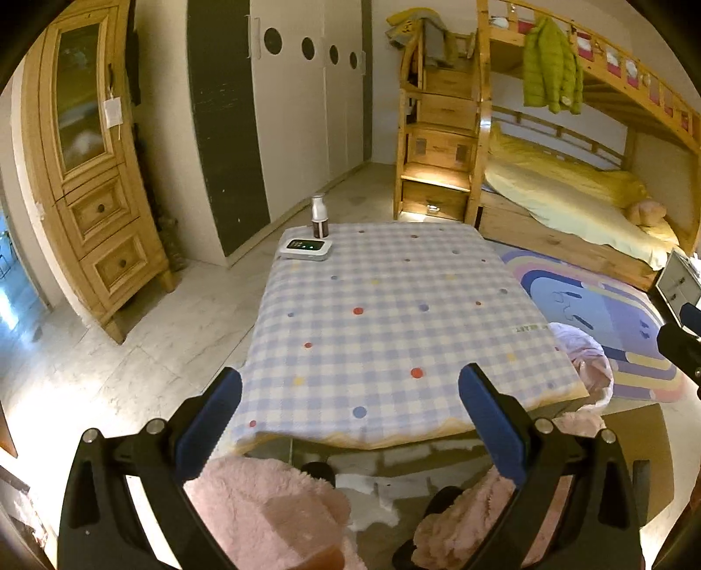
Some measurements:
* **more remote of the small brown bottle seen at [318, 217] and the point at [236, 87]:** The point at [236, 87].
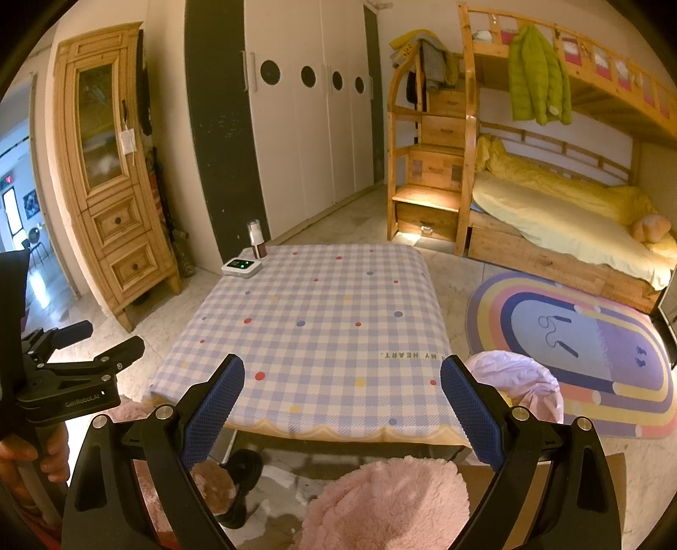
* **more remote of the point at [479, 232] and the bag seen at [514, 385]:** The point at [479, 232].
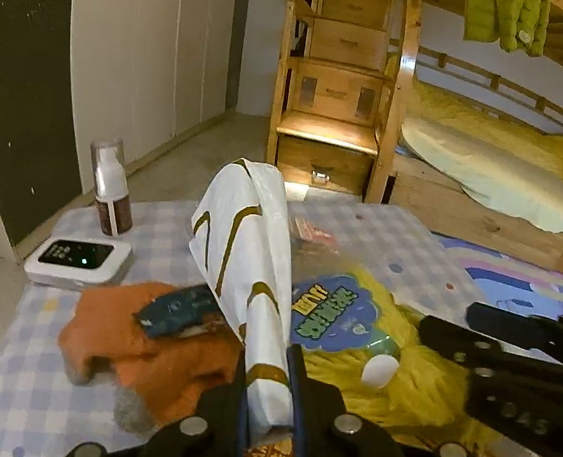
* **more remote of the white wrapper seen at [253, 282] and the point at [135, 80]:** The point at [135, 80].
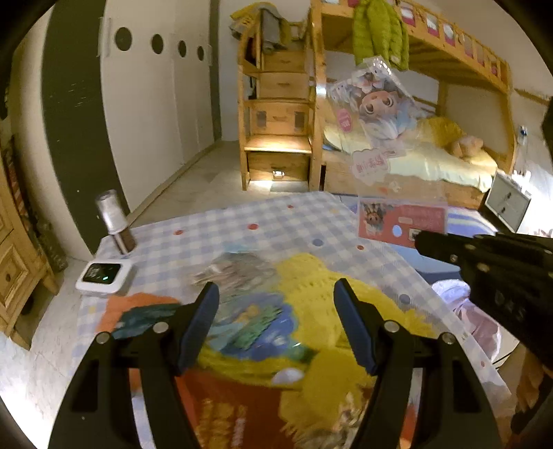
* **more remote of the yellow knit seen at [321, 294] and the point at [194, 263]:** The point at [194, 263].
